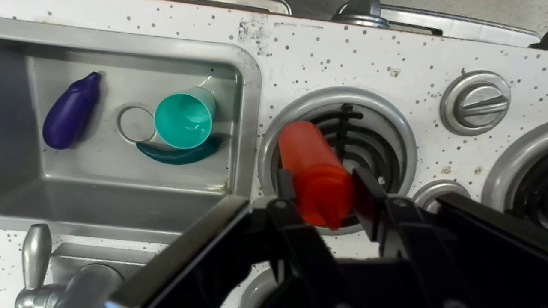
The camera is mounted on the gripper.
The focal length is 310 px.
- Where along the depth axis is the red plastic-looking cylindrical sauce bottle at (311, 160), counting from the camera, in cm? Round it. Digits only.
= 17
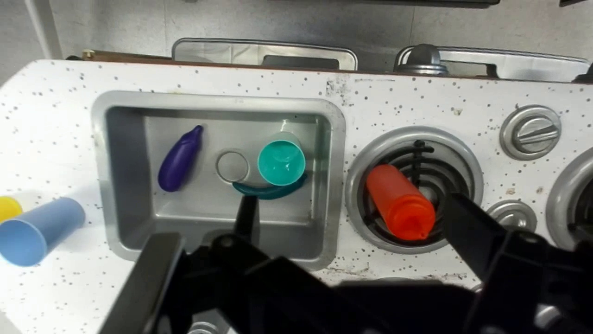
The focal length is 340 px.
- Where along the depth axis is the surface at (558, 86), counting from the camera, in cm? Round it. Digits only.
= 31
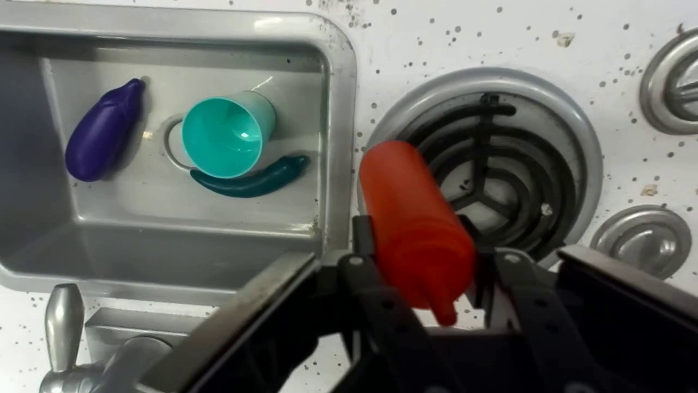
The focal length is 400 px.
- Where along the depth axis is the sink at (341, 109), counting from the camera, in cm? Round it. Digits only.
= 22
